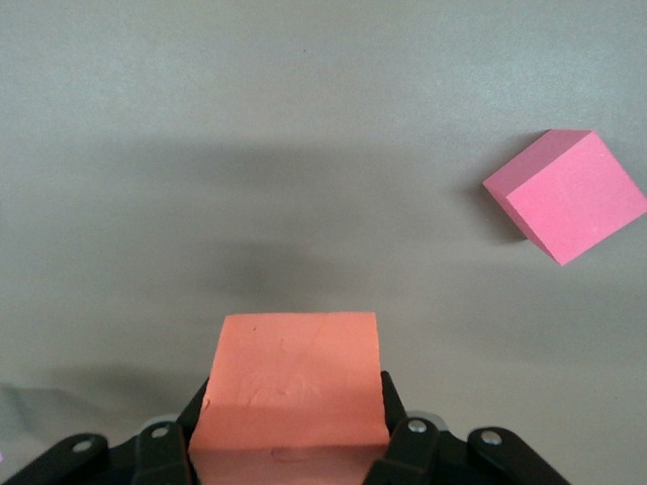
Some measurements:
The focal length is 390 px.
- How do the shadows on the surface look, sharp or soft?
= The shadows on the grey surface are mostly soft and blurred.
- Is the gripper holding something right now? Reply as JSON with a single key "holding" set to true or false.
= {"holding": true}
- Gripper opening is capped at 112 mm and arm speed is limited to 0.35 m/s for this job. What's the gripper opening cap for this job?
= 112 mm
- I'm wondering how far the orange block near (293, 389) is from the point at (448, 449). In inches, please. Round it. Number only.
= 2
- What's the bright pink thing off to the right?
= It's a pink block shaped like a cube.
